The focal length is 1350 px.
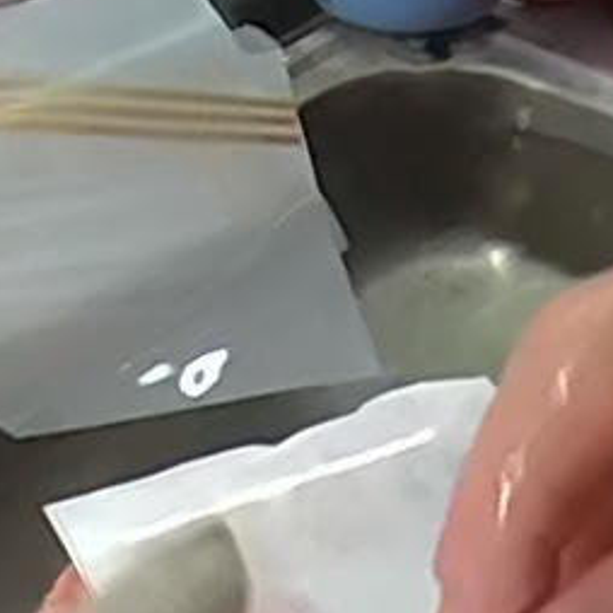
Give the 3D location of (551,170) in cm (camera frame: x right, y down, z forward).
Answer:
(12.1, -6.8, 67.8)

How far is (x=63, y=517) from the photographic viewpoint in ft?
1.515

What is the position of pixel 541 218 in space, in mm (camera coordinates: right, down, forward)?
(118, -45, 689)

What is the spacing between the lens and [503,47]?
0.700 meters

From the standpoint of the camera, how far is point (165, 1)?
0.653 metres

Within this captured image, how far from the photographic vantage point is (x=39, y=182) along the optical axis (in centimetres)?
57.9

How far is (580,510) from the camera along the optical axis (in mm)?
161

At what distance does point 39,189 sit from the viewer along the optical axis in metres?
0.579

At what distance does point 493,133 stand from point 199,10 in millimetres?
160

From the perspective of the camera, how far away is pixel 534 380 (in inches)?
6.50

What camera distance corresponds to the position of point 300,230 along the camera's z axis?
24.94 inches

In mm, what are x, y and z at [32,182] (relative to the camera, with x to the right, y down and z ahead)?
(-119, -54, 577)

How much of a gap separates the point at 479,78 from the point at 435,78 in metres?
0.022

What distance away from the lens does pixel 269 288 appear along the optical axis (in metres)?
0.624

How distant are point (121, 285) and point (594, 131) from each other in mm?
245
